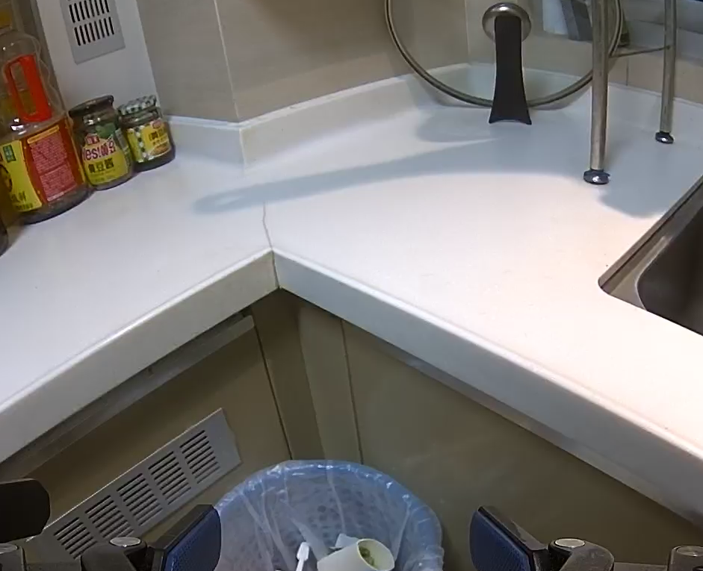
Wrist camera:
(1) Measured from the camera, is point (266,552) farther than point (616,73)?
Solution: no
(2) Measured from the camera, is point (272,92) farther than point (290,239)?
Solution: yes
(3) Measured from the camera, is point (551,209) farther than point (600,522)?
Solution: yes
(4) Looking at this photo, what's the depth of point (497,384) (inches)?
Solution: ~13.3 in
